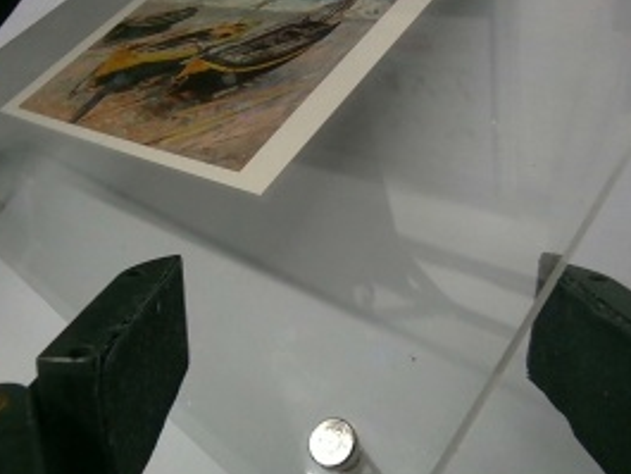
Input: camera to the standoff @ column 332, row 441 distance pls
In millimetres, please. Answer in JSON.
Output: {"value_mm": 79}
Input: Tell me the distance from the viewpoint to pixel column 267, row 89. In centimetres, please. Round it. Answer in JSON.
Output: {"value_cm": 16}
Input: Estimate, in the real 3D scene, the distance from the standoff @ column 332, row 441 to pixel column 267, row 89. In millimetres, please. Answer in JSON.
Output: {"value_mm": 116}
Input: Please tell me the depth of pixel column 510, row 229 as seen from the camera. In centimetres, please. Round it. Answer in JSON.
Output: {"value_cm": 15}
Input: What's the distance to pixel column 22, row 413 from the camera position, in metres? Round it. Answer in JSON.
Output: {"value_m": 0.06}
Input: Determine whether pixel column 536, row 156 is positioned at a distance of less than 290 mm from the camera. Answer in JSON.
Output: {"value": true}
